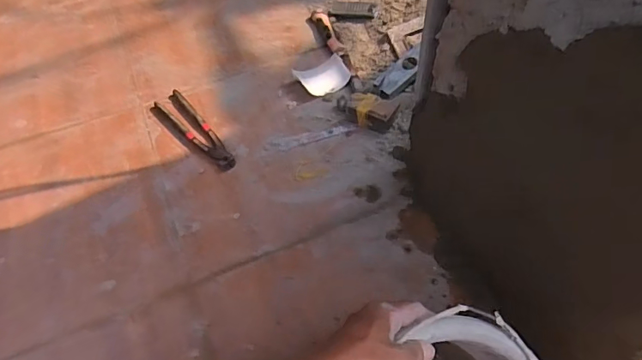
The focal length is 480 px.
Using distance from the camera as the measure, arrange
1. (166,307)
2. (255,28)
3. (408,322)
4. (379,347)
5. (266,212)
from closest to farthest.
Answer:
1. (379,347)
2. (408,322)
3. (166,307)
4. (266,212)
5. (255,28)

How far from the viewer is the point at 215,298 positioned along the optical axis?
0.669 meters

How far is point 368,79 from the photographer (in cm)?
89.7

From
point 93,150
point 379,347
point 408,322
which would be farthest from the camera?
point 93,150

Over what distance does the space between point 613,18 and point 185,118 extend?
66.9 centimetres

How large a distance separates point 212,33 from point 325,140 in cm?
36.5

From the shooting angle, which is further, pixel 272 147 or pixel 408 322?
pixel 272 147

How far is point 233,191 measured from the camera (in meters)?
0.767

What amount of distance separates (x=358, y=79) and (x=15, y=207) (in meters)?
0.603

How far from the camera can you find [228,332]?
0.647m

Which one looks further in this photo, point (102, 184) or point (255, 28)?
point (255, 28)

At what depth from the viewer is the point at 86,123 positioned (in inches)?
33.63

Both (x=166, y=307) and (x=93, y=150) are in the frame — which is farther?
(x=93, y=150)

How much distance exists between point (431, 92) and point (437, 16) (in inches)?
4.09

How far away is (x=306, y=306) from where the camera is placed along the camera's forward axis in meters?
0.660

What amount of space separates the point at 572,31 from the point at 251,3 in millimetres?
770

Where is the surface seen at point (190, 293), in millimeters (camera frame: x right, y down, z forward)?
(-183, 159, 674)

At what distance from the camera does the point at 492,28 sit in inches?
18.41

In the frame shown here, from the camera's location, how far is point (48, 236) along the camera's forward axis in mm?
719

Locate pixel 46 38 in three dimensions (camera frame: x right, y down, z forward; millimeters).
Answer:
(-551, -285, 969)

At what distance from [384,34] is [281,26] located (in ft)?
0.689

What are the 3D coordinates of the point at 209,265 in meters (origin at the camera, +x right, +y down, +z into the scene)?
(-0.161, 0.124, 0.698)

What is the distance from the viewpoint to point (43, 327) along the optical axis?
0.642 m
